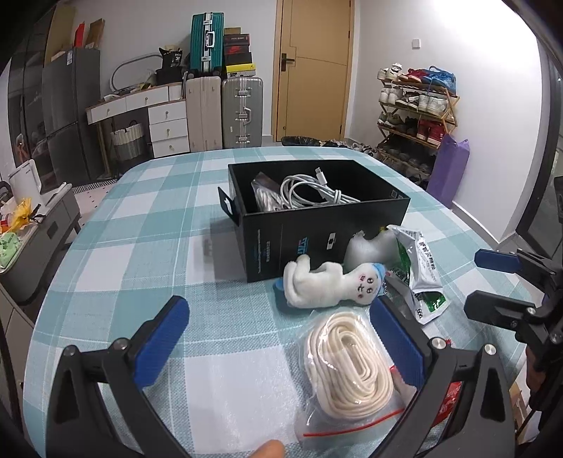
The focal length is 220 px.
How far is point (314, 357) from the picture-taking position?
0.409 feet

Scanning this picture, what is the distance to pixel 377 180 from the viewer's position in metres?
0.246

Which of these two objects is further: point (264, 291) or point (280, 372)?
point (264, 291)

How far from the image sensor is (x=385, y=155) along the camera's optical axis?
1.660m

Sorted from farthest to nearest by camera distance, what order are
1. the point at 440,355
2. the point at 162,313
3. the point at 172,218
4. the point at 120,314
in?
the point at 172,218, the point at 120,314, the point at 162,313, the point at 440,355

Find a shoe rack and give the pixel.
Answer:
[415, 113]

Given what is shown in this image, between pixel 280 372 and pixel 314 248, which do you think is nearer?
pixel 280 372

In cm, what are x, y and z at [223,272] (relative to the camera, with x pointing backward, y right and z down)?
(-20.6, -5.6, 3.7)

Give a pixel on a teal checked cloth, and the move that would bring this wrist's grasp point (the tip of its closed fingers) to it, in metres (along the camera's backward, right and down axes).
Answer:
[148, 218], offset (-0.143, -0.193, -0.057)

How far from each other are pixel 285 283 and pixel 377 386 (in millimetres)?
108

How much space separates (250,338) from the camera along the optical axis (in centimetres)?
15.2

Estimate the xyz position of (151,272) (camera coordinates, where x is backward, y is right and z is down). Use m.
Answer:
(-0.196, -0.136, 0.040)

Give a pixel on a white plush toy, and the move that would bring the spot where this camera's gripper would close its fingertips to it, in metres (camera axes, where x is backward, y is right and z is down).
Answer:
[327, 284], offset (-0.036, 0.038, 0.005)

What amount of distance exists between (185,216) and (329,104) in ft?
8.258

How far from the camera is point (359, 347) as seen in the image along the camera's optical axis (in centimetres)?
13.1

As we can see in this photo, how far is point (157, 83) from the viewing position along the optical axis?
1.277 m

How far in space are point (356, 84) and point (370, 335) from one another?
108.86 inches

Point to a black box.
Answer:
[317,229]

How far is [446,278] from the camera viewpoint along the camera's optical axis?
0.678 feet

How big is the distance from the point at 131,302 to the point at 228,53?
202.6cm

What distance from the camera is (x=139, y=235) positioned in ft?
0.795
